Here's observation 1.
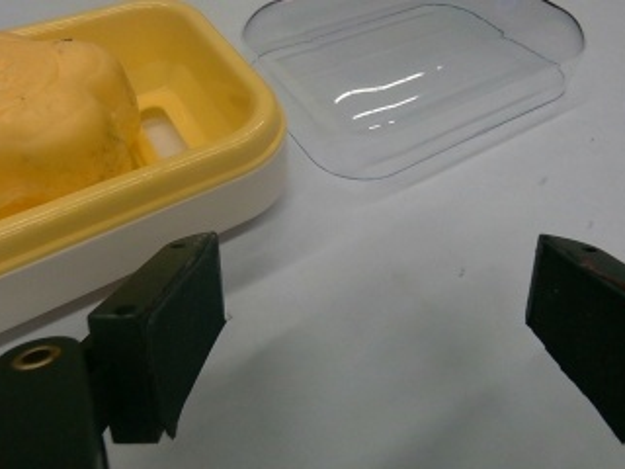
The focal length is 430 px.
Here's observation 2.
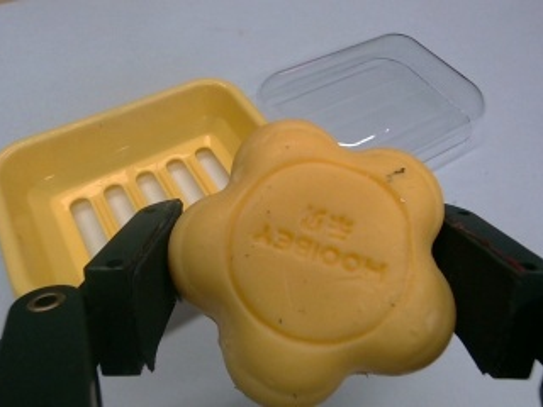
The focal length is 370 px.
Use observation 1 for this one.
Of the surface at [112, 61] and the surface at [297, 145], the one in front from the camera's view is the surface at [112, 61].
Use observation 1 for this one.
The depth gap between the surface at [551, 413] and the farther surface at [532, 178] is 4.8 centimetres.
